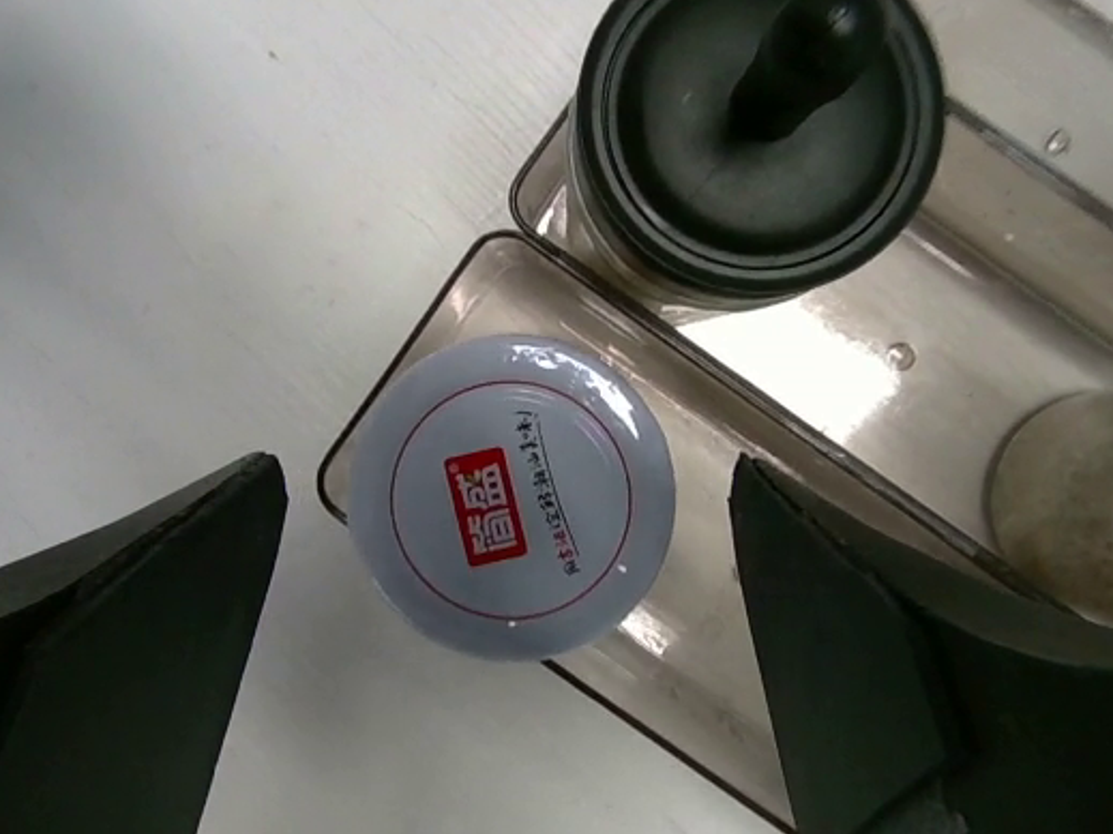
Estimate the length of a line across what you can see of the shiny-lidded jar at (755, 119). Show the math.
Physical size ~ 6.1 cm
Edge pixels: (572, 115), (942, 124)
Size in the image = sqrt((942 - 572)**2 + (124 - 115)**2) = 370 px
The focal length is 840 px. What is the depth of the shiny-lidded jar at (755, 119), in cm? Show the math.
Distance = focal length * physical size / size in the image = 840 * 6.1 / 370 = 13.8 cm
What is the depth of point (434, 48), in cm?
25.0
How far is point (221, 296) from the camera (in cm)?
25.3
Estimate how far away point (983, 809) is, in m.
0.07
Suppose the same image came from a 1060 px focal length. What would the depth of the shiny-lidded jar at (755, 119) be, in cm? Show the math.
Distance = focal length * physical size / size in the image = 1060 * 6.1 / 370 = 17.5 cm
